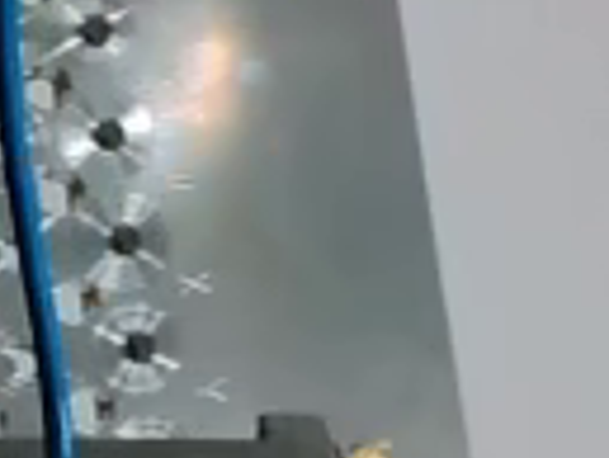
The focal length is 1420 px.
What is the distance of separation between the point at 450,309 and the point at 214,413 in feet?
0.177

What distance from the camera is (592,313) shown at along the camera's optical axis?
296mm

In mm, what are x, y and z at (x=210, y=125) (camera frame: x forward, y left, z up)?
(269, 18, 20)

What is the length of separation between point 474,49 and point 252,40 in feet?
0.158

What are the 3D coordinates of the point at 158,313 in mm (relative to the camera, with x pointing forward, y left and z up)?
(259, 27, -15)

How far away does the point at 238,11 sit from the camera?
0.275 metres

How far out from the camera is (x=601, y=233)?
300 mm

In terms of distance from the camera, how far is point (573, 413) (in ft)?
0.956

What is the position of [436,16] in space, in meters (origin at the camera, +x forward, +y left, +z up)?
(0.295, -0.026, 0.042)

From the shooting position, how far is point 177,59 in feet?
0.882

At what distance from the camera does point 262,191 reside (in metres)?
0.270

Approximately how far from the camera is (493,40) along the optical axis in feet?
0.979

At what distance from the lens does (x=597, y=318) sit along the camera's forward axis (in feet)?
0.973

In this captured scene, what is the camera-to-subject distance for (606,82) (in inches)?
12.05

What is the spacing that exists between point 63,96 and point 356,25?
0.060 meters
